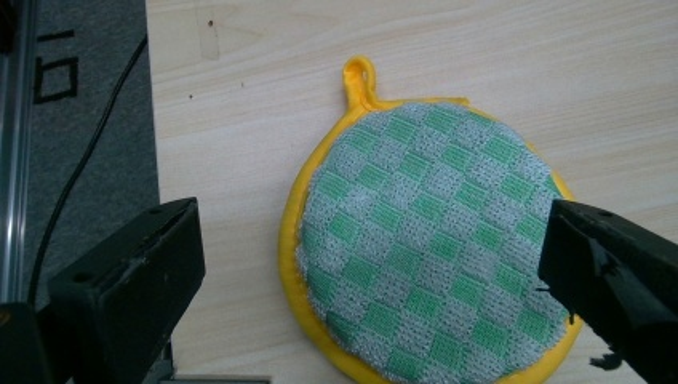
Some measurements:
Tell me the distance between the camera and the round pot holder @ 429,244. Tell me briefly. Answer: 125 millimetres or so.
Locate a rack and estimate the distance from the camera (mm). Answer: There isn't a rack in this view.
